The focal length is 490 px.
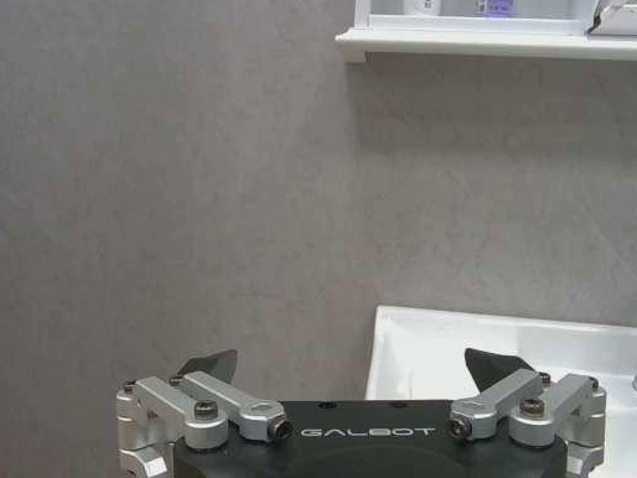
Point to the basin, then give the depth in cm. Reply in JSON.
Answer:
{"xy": [424, 358], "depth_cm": 71.6}

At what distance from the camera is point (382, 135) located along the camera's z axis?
716 millimetres

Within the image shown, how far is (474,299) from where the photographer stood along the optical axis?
74.4 cm

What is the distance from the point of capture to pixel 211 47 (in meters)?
0.728

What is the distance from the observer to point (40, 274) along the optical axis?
0.846 metres

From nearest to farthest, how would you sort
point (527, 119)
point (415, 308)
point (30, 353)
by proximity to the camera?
1. point (527, 119)
2. point (415, 308)
3. point (30, 353)

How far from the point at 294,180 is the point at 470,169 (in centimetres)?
26.1

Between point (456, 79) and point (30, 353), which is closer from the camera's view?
point (456, 79)

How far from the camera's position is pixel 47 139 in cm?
79.3

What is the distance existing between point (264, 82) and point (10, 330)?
2.083ft

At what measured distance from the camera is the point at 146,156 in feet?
2.544

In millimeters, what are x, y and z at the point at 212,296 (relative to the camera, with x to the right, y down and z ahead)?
(-174, 95, 808)

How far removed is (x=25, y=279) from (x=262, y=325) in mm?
425

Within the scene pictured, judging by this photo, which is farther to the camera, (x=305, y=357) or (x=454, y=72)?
(x=305, y=357)

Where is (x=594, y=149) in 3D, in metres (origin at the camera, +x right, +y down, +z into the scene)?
(0.387, -0.126, 0.677)

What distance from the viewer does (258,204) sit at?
76.5 cm

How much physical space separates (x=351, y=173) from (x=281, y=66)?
187mm

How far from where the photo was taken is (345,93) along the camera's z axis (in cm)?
71.3
